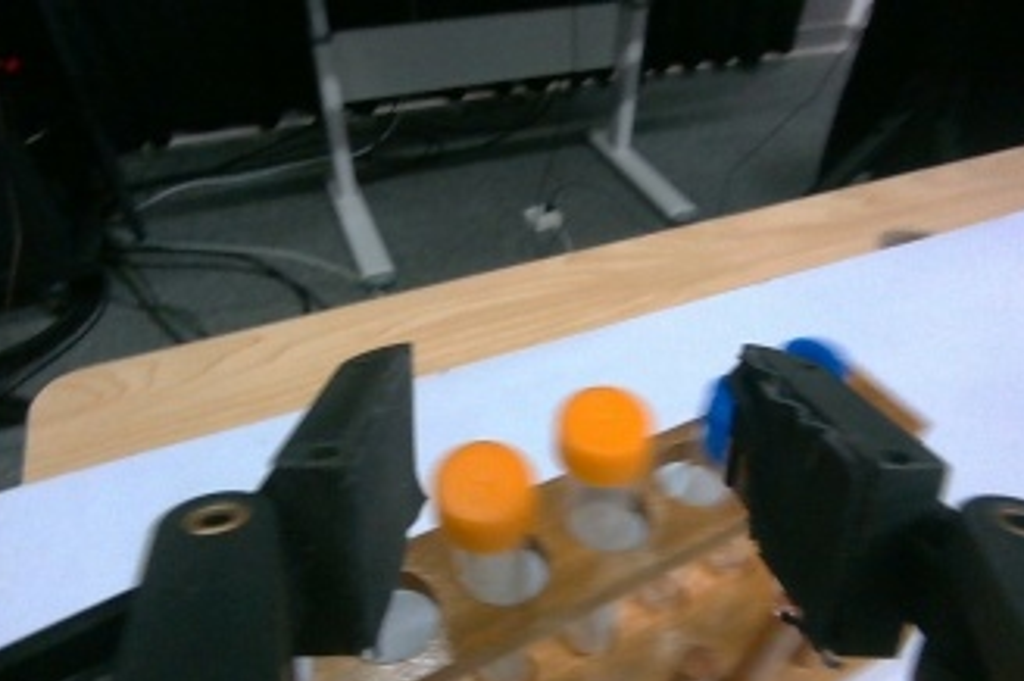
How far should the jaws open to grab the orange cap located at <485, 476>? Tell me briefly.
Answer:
Around 0.02 m across.
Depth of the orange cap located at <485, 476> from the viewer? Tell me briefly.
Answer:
Its depth is about 0.13 m.
